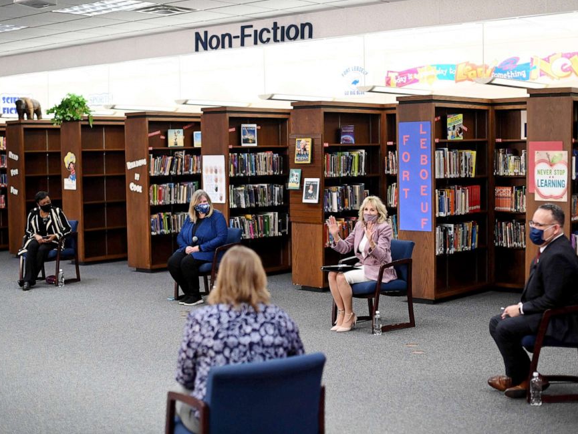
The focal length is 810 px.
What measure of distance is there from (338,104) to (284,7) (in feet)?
7.83

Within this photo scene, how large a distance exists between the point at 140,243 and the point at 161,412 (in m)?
6.39

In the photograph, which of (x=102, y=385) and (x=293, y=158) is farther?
(x=293, y=158)

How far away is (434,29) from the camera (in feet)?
34.9

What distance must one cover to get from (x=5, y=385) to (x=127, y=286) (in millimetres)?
4386

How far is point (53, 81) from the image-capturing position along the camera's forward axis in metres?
16.6

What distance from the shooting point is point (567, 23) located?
31.3ft

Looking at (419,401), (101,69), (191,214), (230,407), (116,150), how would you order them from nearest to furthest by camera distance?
(230,407)
(419,401)
(191,214)
(116,150)
(101,69)

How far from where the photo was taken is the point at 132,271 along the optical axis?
11680 millimetres

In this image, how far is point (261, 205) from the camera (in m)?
10.9

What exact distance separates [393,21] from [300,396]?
26.7ft

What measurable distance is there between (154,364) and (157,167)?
210 inches

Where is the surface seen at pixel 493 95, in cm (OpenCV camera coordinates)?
(259, -153, 1028)

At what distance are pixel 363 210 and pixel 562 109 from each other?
7.33 feet

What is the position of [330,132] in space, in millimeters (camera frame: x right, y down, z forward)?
(502, -1021, 9864)

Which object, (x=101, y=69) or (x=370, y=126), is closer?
(x=370, y=126)

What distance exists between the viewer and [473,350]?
679 centimetres

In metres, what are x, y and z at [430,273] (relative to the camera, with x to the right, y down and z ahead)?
(1.53, 0.61, 8.78)

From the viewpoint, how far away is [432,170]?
28.1 feet

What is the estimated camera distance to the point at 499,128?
9701 mm

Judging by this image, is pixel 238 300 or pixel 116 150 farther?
pixel 116 150

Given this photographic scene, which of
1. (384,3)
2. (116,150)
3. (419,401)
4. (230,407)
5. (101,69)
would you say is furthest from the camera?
(101,69)

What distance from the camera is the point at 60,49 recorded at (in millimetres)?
15773
